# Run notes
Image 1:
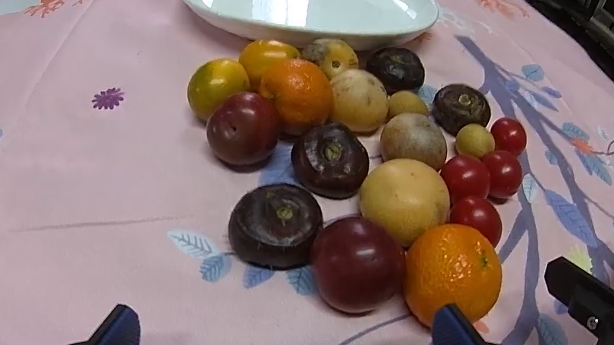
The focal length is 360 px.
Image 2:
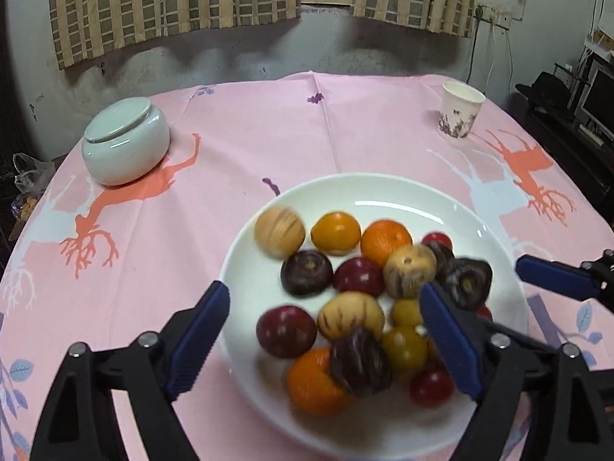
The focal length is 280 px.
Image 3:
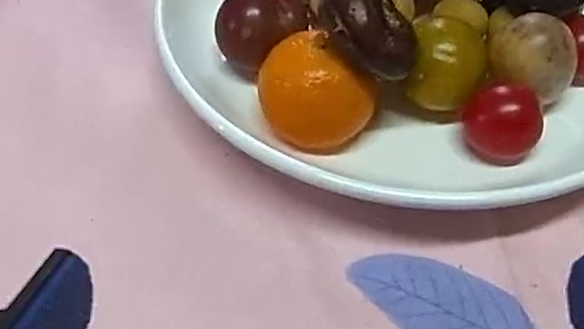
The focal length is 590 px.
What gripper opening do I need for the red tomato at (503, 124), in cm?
3.4
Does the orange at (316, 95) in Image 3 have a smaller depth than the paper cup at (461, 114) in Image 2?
yes
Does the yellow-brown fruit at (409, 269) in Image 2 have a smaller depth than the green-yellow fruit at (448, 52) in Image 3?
yes
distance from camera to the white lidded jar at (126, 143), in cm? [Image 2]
27.3
